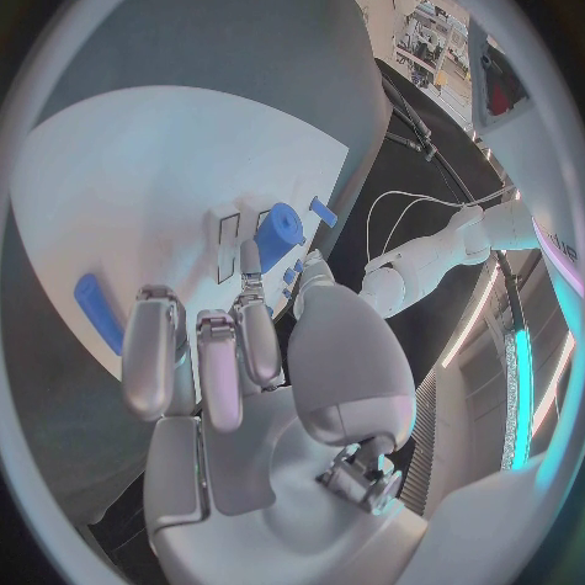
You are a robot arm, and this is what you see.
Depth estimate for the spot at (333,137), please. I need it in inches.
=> About 7.3 in
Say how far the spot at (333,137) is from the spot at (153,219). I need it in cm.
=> About 22.3 cm
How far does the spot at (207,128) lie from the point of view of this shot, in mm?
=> About 68 mm
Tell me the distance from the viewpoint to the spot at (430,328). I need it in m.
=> About 0.813 m
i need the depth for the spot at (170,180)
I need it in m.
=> About 0.067 m
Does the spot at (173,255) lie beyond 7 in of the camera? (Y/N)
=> N
